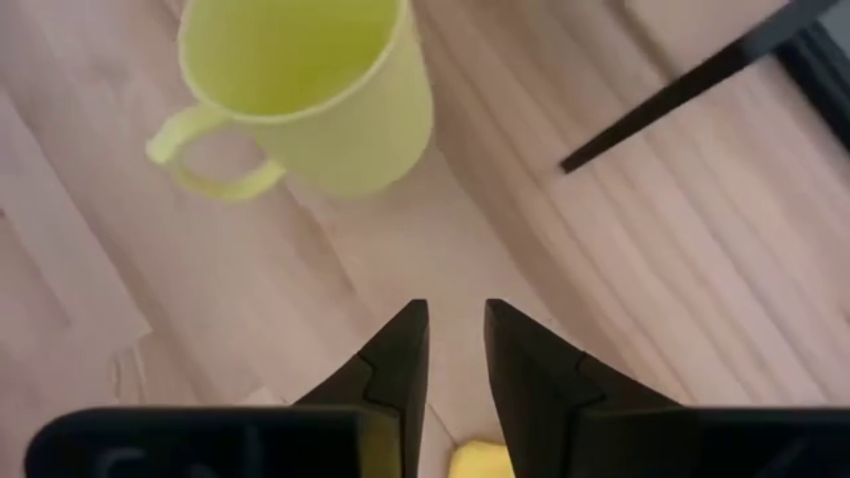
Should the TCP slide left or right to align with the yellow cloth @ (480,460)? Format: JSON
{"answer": "right"}
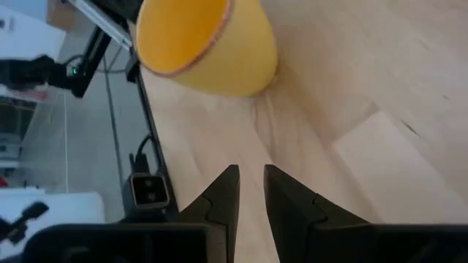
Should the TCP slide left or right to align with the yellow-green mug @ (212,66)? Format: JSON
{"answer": "left"}
